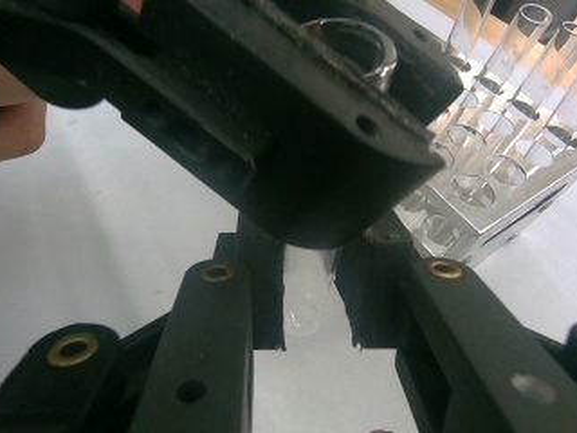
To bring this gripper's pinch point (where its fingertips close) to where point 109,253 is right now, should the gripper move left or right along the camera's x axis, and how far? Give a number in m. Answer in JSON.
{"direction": "left", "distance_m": 0.104}

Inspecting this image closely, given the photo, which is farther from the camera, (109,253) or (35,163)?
(35,163)

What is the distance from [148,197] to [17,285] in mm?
82

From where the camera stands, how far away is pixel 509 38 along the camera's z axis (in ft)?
0.631

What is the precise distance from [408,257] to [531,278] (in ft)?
0.648

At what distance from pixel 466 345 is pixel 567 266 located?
9.34 inches

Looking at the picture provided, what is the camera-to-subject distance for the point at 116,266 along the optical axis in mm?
208

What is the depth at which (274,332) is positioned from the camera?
8.3 centimetres

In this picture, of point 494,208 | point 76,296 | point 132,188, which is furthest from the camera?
point 132,188

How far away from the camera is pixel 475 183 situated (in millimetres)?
171

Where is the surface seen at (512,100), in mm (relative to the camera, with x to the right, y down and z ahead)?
(119, -62, 210)

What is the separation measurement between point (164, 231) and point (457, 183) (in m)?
0.155

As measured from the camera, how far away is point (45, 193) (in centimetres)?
23.0

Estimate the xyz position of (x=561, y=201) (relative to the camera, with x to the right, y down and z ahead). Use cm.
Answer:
(19.0, -1.1, 27.5)

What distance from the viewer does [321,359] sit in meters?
0.191

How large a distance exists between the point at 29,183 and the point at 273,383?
0.613 feet

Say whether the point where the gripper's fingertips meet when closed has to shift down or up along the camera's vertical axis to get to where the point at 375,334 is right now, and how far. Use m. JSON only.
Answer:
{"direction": "down", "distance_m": 0.019}

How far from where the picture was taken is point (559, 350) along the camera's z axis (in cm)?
6.4

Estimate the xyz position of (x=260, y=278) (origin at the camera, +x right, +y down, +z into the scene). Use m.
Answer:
(-0.006, 0.013, 0.079)

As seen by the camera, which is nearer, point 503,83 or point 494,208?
point 494,208

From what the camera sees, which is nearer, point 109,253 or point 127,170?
point 109,253

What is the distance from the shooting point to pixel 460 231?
16.2cm

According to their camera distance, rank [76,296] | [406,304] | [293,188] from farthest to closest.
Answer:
[76,296]
[406,304]
[293,188]

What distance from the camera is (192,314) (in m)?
0.062

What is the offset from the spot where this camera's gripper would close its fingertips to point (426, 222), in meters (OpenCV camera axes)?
(0.056, -0.004, 0.064)

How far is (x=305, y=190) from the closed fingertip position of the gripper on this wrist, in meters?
0.067
